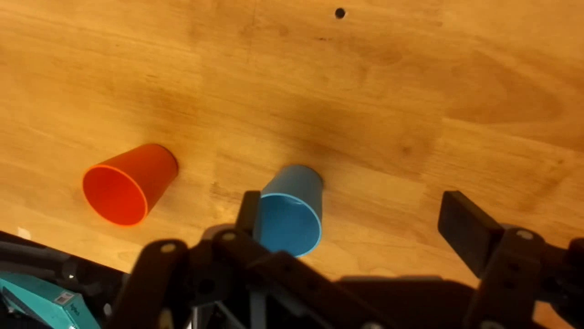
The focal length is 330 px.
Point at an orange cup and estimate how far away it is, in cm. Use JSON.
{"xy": [120, 195], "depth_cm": 40.2}
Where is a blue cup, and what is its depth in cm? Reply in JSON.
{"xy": [289, 190], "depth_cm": 30.2}
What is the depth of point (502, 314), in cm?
7.2
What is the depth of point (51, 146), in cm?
45.8
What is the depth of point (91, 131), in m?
0.432
